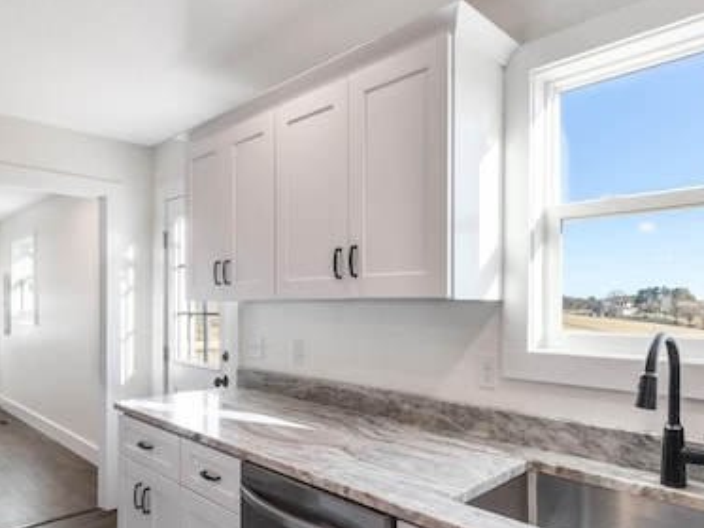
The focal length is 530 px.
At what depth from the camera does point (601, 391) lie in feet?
4.91

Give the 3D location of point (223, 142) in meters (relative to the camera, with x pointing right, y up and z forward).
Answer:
(-0.56, 0.53, 2.45)

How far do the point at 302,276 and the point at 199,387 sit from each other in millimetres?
1781

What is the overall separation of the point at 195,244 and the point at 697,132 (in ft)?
6.96

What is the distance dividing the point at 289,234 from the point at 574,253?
105 centimetres

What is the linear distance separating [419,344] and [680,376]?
922mm

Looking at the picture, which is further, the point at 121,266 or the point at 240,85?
the point at 121,266

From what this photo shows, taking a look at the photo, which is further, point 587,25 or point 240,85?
point 240,85

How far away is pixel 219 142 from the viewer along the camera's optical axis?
2478mm

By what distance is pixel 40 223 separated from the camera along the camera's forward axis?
563cm

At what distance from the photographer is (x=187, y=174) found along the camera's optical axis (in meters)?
2.69

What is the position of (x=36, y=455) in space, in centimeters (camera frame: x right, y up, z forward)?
(-268, -166, 461)

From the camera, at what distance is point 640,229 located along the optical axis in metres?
1.57

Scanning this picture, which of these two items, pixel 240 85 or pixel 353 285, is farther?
pixel 240 85

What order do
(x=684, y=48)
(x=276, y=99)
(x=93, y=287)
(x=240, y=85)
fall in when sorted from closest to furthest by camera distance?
1. (x=684, y=48)
2. (x=276, y=99)
3. (x=240, y=85)
4. (x=93, y=287)

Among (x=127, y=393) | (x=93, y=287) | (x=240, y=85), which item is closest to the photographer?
(x=240, y=85)

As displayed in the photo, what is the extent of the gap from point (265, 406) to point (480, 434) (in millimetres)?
989

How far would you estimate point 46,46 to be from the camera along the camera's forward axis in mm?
2443

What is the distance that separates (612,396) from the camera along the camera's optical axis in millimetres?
1471

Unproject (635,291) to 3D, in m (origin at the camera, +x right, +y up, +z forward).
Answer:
(0.88, -0.09, 1.57)

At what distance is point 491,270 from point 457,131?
45 cm

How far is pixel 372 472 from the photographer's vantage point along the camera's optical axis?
1.38 m

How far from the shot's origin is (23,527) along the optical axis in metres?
3.19
